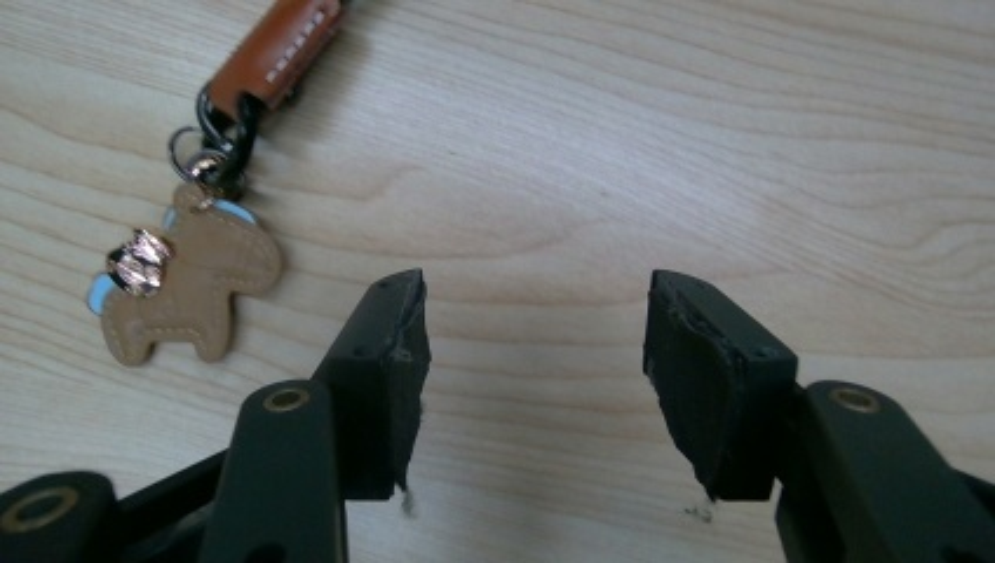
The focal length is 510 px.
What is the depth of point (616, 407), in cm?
14.6
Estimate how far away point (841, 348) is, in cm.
14.6
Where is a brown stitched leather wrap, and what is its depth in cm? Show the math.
Pixel: (271, 59)
Edge pixels: (249, 33), (300, 74)
Size in pixels = √((300 - 249)² + (74 - 33)²) = 65 px
True size ≈ 1.5 cm
Depth = focal length × true size / size in pixels = 510 × 1.5 / 65 = 11.8 cm
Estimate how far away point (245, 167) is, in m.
0.141
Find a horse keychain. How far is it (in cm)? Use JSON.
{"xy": [170, 280], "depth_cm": 13.7}
